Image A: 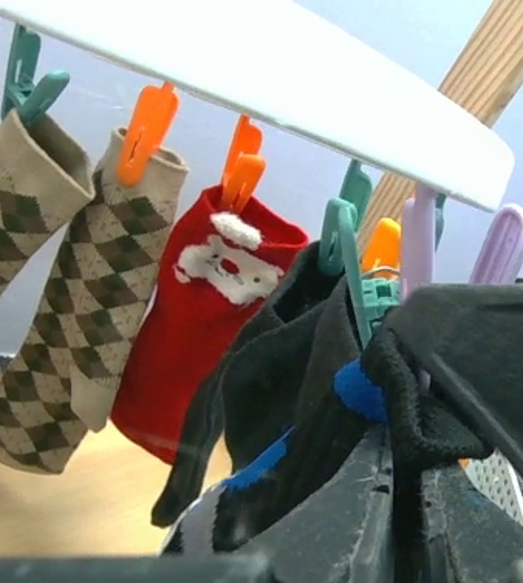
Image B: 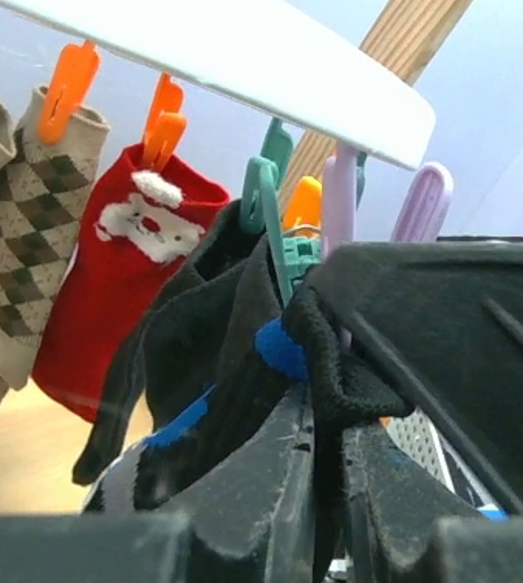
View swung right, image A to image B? Yes.
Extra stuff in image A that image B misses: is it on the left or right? Left.
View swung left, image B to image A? Yes.
